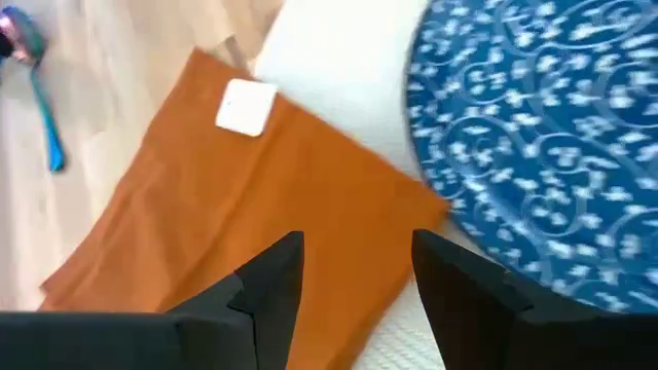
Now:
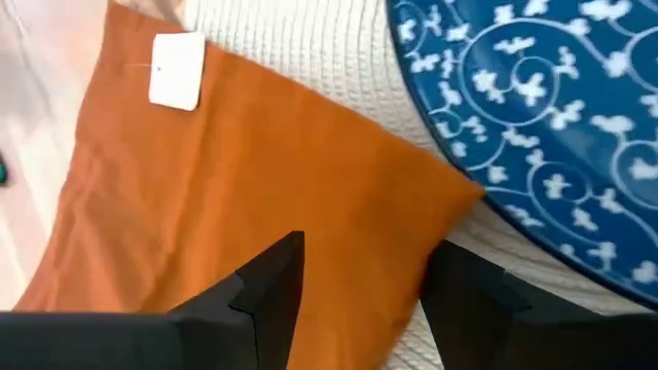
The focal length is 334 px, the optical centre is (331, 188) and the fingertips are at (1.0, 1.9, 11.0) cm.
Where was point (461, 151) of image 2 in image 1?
[439, 187]
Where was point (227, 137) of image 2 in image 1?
[279, 159]
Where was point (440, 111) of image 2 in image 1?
[428, 162]
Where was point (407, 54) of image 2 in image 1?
[413, 125]
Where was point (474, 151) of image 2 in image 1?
[447, 188]
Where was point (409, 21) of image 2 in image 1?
[418, 105]
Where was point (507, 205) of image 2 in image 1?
[462, 222]
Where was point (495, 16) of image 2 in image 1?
[466, 112]
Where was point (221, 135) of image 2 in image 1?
[274, 159]
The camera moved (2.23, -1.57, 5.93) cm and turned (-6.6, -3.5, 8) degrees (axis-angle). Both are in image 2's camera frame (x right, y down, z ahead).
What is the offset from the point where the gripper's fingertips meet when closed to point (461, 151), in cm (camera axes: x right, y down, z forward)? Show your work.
Match in image 1: (439, 187)
Lens distortion: small
With the camera's turn undone = (439, 187) rotated by (6.6, 3.5, -8) degrees = (459, 131)
Parallax in y = 131 − 151 = -20 px
Pixels from centre = 131 − 188 = -57 px
Depth = (focal length × move down − pixels from centre × move ahead) ÷ parallax = (334 × (-1.57) − (-57) × 5.93) ÷ (-20) = (-524.38 − (-338.01)) ÷ (-20) = -186.37 ÷ (-20) = 9.3 cm
Right of the camera = (x − centre x) × depth ÷ focal length = (461 − 331) × 9.3 ÷ 334 = 3.6 cm
Down from the camera = (y − centre y) × depth ÷ focal length = (151 − 188) × 9.3 ÷ 334 = -1.0 cm
Offset = (right, down, depth) − fingertips = (3.6, -1.0, 9.3) − (1.0, 1.9, 11.0) = (2.6, -2.9, -1.7) cm
Would closing now pinch that exact spot? no
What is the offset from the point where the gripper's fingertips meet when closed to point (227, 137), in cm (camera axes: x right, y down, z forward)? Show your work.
Match in image 1: (279, 159)
Lens distortion: small
With the camera's turn undone = (279, 159) rotated by (6.6, 3.5, -8) degrees = (293, 126)
Parallax in x = 293 − 227 = 66 px
Pixels from centre = 293 − 331 = -38 px
Depth = (focal length × move right − pixels from centre × move ahead) ÷ parallax = (334 × 2.23 − (-38) × 5.93) ÷ 66 = (744.82 − (-225.34)) ÷ 66 = 970.16 ÷ 66 = 14.7 cm
Right of the camera = (x − centre x) × depth ÷ focal length = (227 − 331) × 14.7 ÷ 334 = -4.6 cm
Down from the camera = (y − centre y) × depth ÷ focal length = (137 − 188) × 14.7 ÷ 334 = -2.2 cm
Offset = (right, down, depth) − fingertips = (-4.6, -2.2, 14.7) − (1.0, 1.9, 11.0) = (-5.6, -4.1, 3.7) cm
Would closing now pinch that exact spot? no
